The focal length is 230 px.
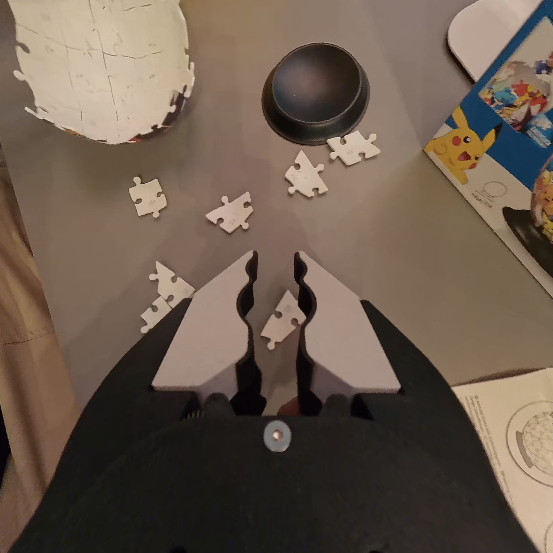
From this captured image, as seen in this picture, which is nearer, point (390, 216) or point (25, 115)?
point (390, 216)

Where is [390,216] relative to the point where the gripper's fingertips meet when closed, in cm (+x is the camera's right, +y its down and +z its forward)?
(8.9, -3.3, 2.9)

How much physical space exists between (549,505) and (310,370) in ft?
0.712

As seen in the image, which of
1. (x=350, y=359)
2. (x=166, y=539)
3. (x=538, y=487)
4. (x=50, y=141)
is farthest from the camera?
(x=50, y=141)

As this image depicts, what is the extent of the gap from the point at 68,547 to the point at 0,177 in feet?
1.208

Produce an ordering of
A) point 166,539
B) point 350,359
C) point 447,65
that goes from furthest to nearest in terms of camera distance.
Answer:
point 447,65 > point 350,359 > point 166,539

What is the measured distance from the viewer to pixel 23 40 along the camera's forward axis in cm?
15.7

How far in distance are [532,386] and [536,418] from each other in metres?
0.020

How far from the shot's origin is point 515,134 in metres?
0.126

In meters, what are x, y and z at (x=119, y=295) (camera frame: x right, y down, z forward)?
(-0.133, 0.016, 0.196)

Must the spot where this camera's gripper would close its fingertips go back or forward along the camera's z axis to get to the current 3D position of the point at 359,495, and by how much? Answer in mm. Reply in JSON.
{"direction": "back", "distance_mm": 111}

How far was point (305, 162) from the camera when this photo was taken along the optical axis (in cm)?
19.1

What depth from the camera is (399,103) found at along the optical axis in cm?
19.2

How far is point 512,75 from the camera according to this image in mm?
113

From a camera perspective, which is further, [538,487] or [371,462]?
[538,487]

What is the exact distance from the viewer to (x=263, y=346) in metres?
0.180

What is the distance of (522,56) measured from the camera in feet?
0.352

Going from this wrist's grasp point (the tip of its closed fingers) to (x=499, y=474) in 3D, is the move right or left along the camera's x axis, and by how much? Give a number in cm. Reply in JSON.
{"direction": "right", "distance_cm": 14.7}

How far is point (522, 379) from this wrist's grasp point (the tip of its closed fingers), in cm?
18.8

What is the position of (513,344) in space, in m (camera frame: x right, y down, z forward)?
(0.166, 0.048, 0.163)

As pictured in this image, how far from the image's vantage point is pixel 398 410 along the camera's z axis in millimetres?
58

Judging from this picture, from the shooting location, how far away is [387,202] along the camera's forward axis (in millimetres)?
184

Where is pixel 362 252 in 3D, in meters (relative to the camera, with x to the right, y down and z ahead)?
(0.067, -0.019, 0.181)

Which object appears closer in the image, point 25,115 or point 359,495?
point 359,495

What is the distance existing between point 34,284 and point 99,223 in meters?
0.106

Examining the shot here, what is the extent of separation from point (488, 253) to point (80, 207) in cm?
33.8

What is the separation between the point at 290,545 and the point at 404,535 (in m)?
0.019
